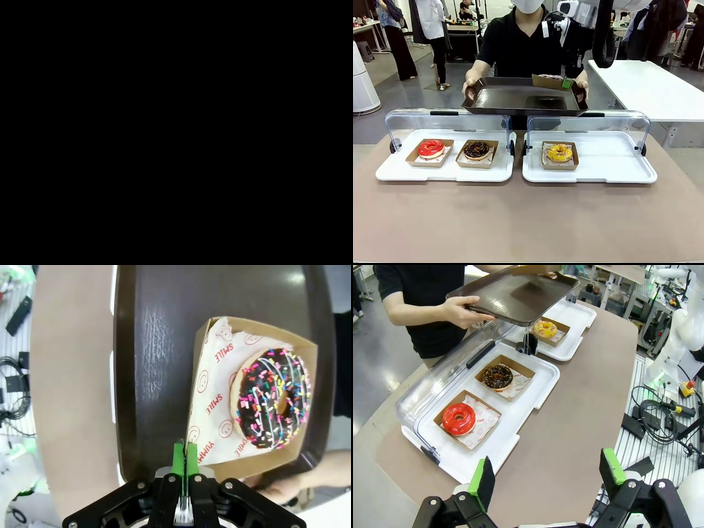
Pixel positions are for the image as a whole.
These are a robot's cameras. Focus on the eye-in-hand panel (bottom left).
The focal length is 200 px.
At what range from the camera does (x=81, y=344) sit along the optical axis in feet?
1.374

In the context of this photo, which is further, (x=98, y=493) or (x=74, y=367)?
(x=98, y=493)

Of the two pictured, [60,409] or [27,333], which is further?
[27,333]

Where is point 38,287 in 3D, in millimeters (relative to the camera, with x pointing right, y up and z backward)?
(-375, 310, -382)

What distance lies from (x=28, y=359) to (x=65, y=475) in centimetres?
40.6

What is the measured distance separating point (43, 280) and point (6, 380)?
0.398m

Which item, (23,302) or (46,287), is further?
(23,302)

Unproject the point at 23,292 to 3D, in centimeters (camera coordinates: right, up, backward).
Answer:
(-56.7, 40.2, -49.8)

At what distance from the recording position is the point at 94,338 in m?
0.419

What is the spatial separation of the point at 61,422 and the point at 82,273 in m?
0.381

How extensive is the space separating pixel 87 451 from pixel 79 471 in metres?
0.070

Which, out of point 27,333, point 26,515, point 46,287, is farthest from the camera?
point 26,515

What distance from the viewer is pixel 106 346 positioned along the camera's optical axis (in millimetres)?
424

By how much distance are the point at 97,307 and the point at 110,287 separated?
0.059 m

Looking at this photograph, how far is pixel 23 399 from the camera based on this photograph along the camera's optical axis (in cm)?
55.4

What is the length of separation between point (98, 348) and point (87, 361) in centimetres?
4.0

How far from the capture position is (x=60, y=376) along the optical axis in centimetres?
42.6

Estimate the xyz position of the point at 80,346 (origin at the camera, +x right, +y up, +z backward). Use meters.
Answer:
(-0.226, 0.127, -0.419)

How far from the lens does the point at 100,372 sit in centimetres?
43.2

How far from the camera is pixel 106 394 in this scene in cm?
44.0

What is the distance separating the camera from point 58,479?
0.466 metres

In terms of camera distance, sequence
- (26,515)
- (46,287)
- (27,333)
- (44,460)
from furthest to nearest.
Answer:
(26,515), (27,333), (44,460), (46,287)

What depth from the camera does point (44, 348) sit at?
413 mm
